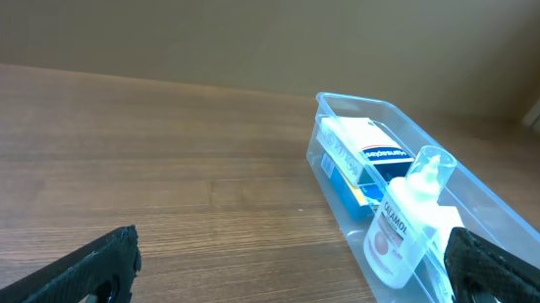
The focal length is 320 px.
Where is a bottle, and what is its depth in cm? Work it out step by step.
Position in the image: (402, 231)
Edge pixels: (382, 202), (433, 226)
Apparent size = sqrt((433 - 382)^2 + (226 - 202)^2) = 56 px
Physical size: about 4.6 cm
Depth = focal length * physical size / apparent size = 320 * 4.6 / 56 = 26.3 cm
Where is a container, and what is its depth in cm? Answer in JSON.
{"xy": [491, 219], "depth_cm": 31.7}
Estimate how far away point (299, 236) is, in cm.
33.8
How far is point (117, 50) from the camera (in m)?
0.52
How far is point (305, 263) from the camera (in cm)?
31.0
